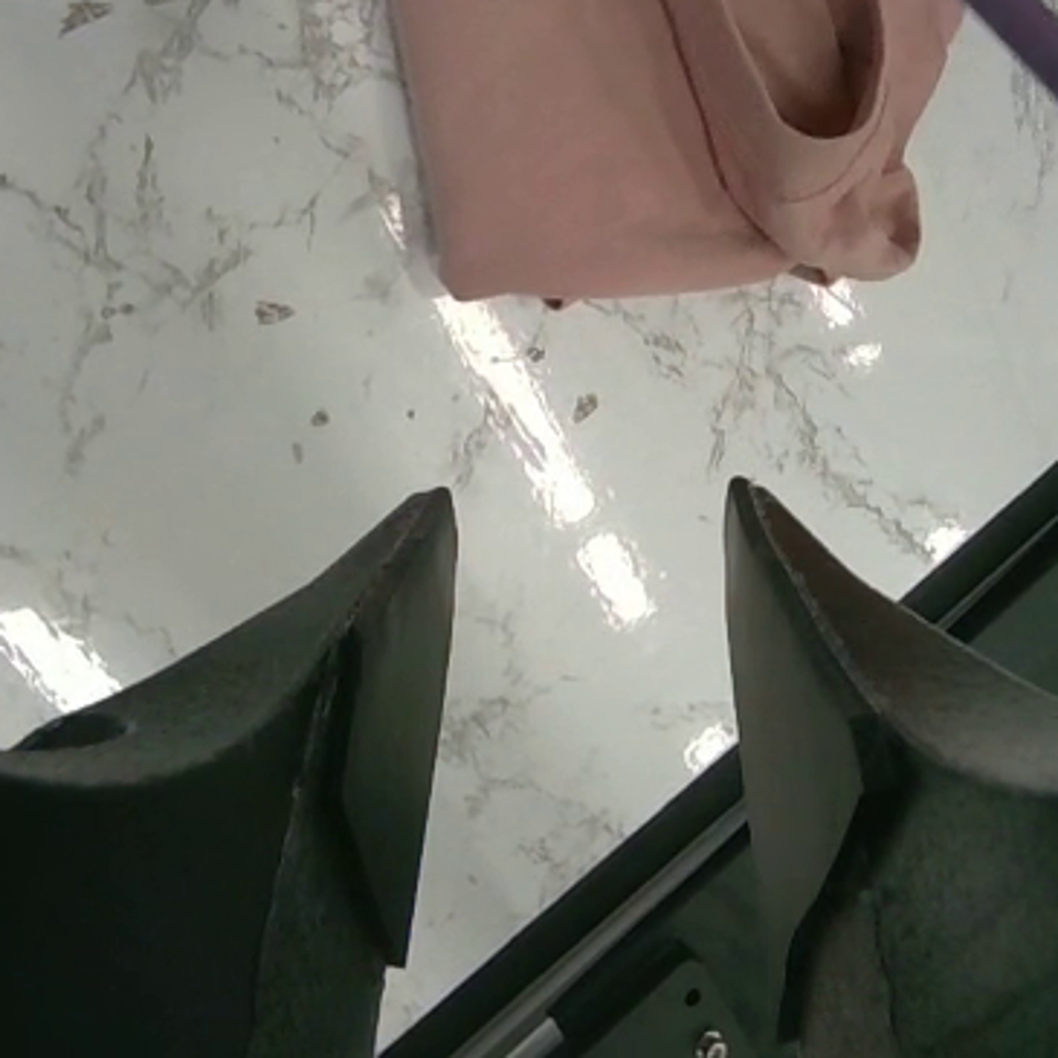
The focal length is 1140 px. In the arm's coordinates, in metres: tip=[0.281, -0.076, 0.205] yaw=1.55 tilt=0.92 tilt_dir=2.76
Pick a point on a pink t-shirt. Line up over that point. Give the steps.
Pink t-shirt: pixel (581, 50)
Where the gripper would land: (302, 410)
Gap right in the image ≈ 0.073 m
Gap up in the image ≈ 0.103 m
Image right, in the arm's axes = (cos(yaw), sin(yaw)) = (cos(1.55), sin(1.55)) = (0.021, 1.000)
Image up, in the arm's axes = (-sin(yaw), cos(yaw)) = (-1.000, 0.021)
Move = gap right × image right + gap up × image up = 0.073 × (0.021, 1.000) + 0.103 × (-1.000, 0.021) = (-0.101, 0.075) m
New position = tip + move = (0.281, -0.076) + (-0.101, 0.075) = (0.180, -0.001) m
Length of the move = √((-0.101)² + 0.075²) = 0.126 m
Already lined up (within 0.02 m)? 0.126 ≥ 0.02, so no
